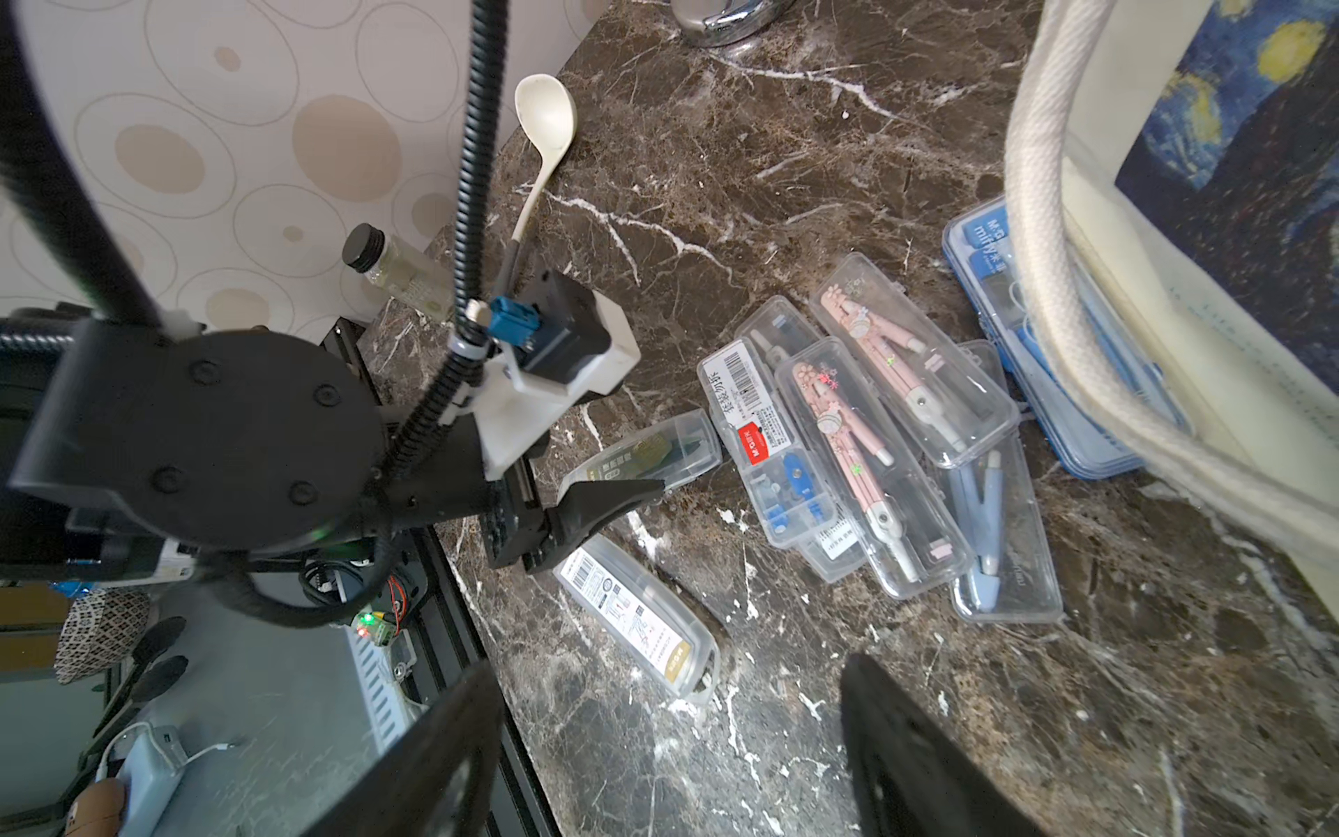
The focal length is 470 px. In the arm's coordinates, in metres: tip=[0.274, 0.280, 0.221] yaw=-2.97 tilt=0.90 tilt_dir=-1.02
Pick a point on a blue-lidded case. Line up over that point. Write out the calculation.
Blue-lidded case: at (978, 245)
Spot straight below the gripper: (825, 630)
Offset right in the picture ≈ 0.113 m
Offset up in the picture ≈ 0.201 m
Picture right, in the arm's axes = (cos(yaw), sin(yaw)) = (cos(-2.97), sin(-2.97)) = (-0.985, -0.171)
Picture up, in the arm's axes = (-sin(yaw), cos(yaw)) = (0.171, -0.985)
Move = offset right × picture right + offset up × picture up = 0.113 × (-0.985, -0.171) + 0.201 × (0.171, -0.985) = (-0.077, -0.217) m
New position = tip + move = (0.274, 0.280) + (-0.077, -0.217) = (0.197, 0.063) m
Distance to move = √((-0.077)² + (-0.217)²) = 0.230 m
Already lined up (within 0.02 m)? 0.230 ≥ 0.02, so no
